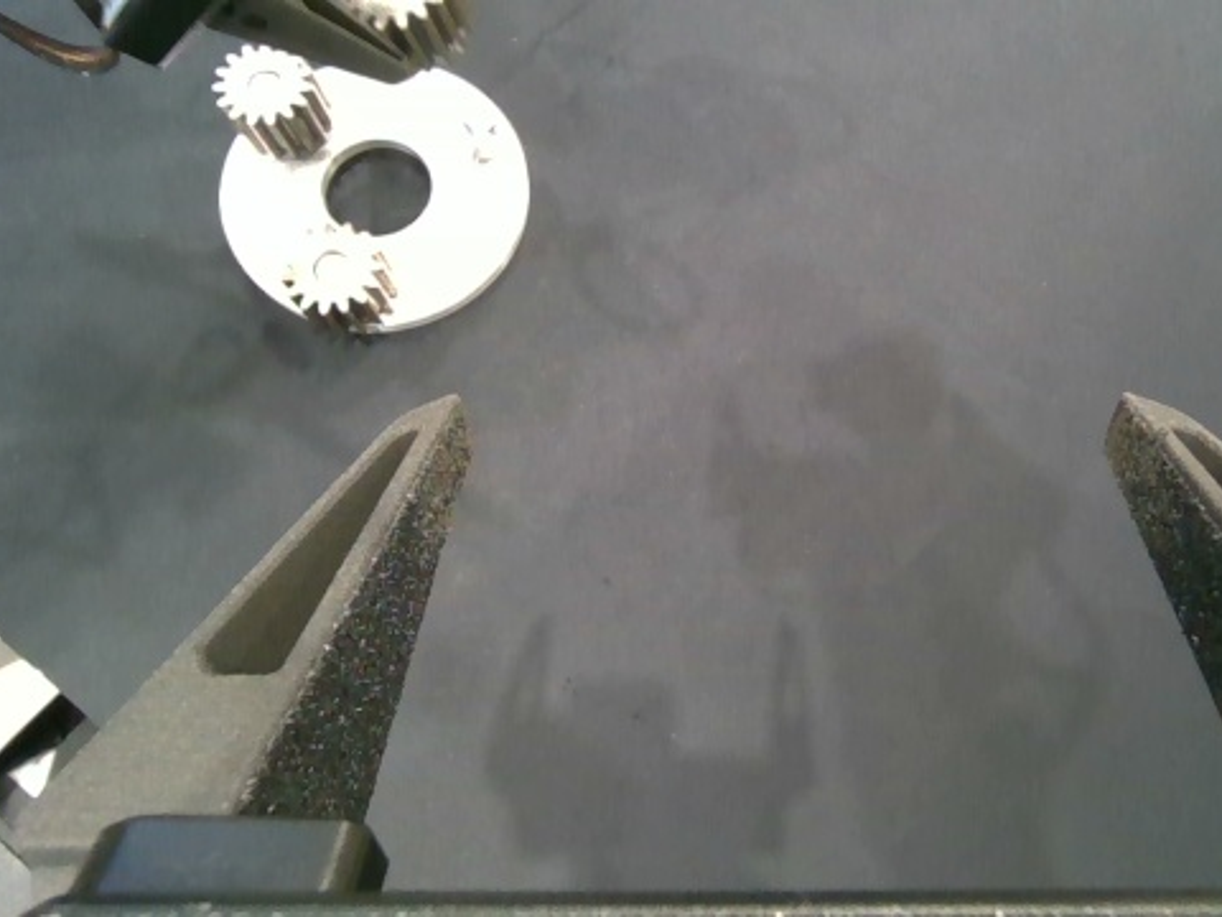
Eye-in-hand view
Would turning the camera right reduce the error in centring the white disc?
no
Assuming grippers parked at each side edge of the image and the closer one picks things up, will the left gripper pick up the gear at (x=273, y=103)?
yes
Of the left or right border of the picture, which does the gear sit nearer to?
left
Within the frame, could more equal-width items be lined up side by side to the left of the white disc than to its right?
no
